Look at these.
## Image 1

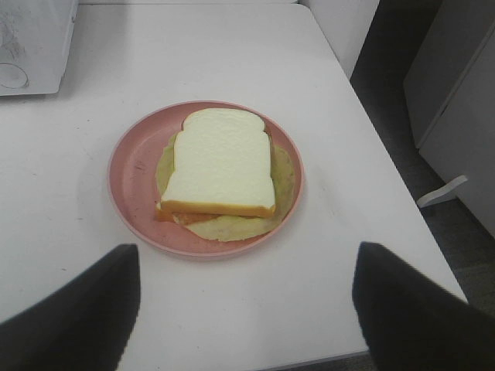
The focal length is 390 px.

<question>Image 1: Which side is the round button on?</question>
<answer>left</answer>
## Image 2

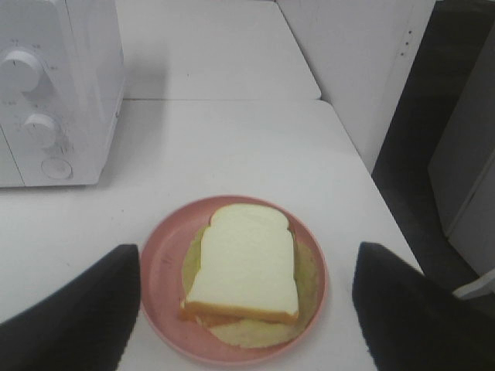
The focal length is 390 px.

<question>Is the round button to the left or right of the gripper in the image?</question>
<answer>left</answer>
